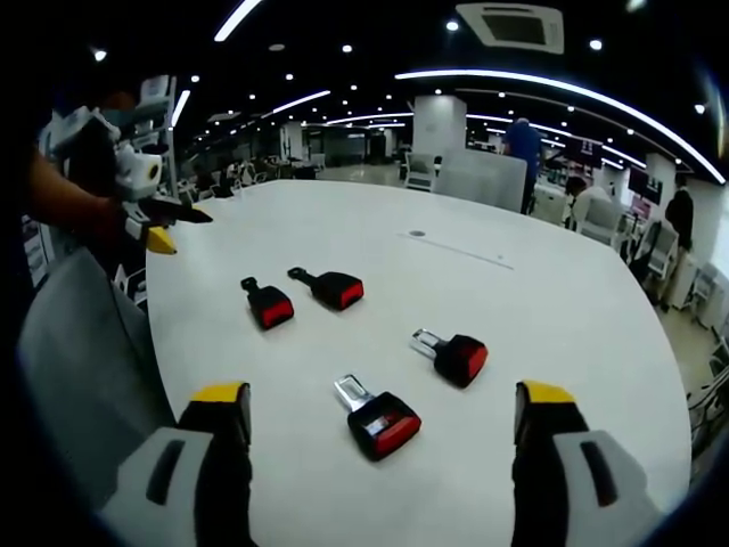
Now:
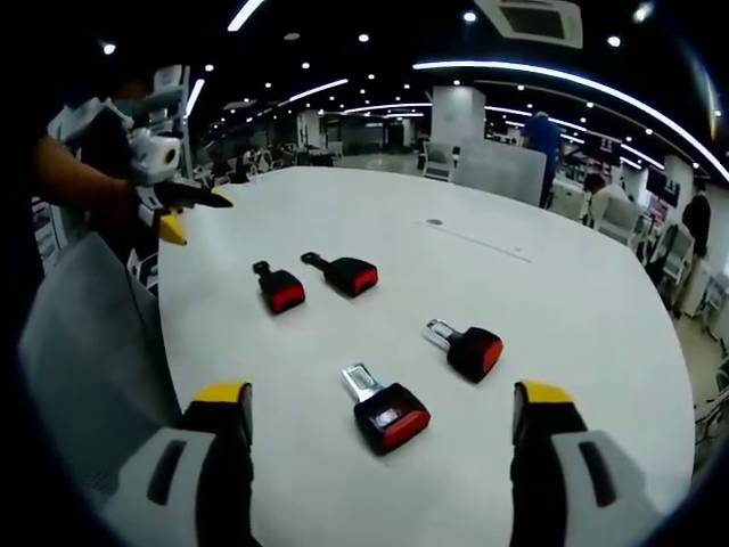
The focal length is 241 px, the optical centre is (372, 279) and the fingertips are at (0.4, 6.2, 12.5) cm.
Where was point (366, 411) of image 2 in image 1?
[359, 420]
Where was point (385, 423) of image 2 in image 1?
[378, 430]
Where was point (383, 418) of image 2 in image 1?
[375, 426]
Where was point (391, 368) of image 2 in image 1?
[380, 378]
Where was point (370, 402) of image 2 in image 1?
[362, 411]
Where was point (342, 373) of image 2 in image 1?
[334, 384]
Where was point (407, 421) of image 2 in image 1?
[399, 427]
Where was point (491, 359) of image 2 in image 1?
[476, 365]
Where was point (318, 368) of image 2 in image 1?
[309, 381]
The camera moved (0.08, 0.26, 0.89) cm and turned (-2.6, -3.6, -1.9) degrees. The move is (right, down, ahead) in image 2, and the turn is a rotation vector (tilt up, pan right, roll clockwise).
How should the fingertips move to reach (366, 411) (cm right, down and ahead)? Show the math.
Match in image 1: (359, 420)
Lens distortion: too large to triangulate
Estimated depth ≈ 16.2 cm
Right of the camera ≈ -0.5 cm
Down from the camera ≈ 9.9 cm
From the fingertips = (right, down, depth) - fingertips = (-0.5, 9.9, 16.2) - (0.4, 6.2, 12.5) = (-0.9, 3.7, 3.7) cm
Would the fingertips close on that exact spot? no
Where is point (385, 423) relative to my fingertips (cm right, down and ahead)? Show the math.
Match in image 1: (378, 430)
Lens distortion: too large to triangulate
Estimated depth ≈ 15.3 cm
Right of the camera ≈ 0.9 cm
Down from the camera ≈ 10.4 cm
From the fingertips = (right, down, depth) - fingertips = (0.9, 10.4, 15.3) - (0.4, 6.2, 12.5) = (0.5, 4.2, 2.8) cm
Would the fingertips close on that exact spot? no
